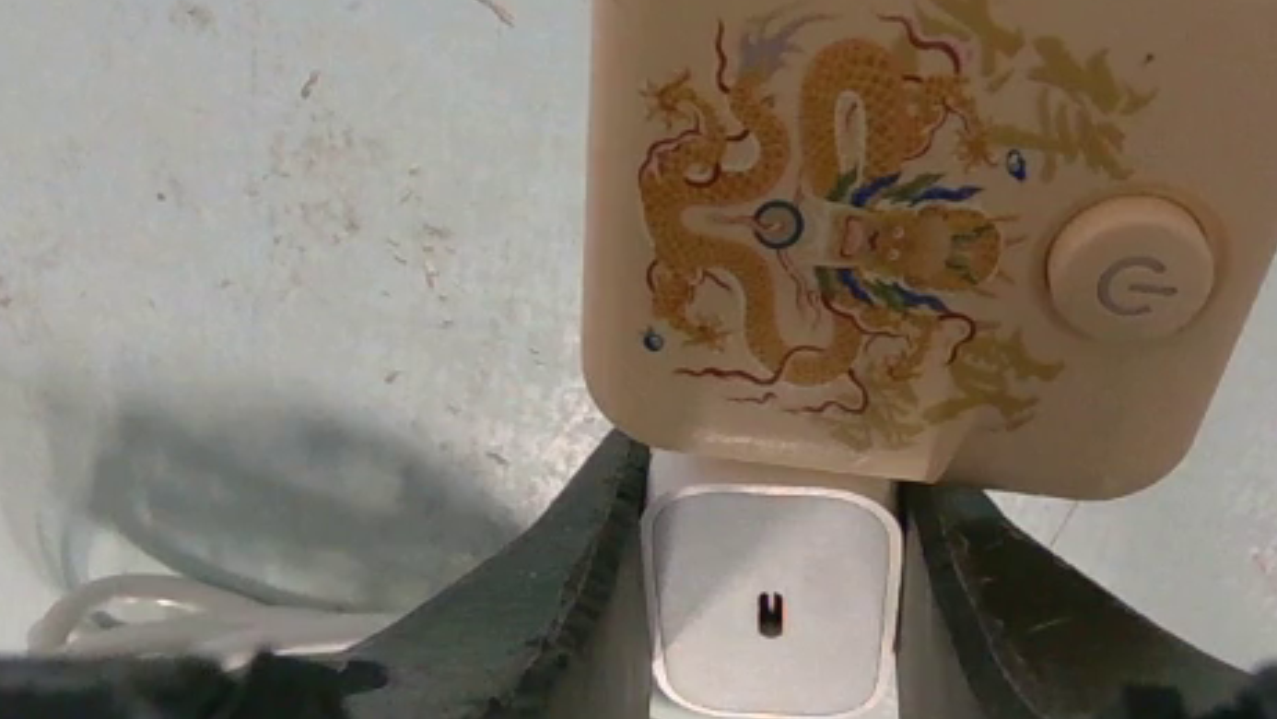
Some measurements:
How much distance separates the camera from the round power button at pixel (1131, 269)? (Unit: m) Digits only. 0.090
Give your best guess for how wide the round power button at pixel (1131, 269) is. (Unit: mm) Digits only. 12
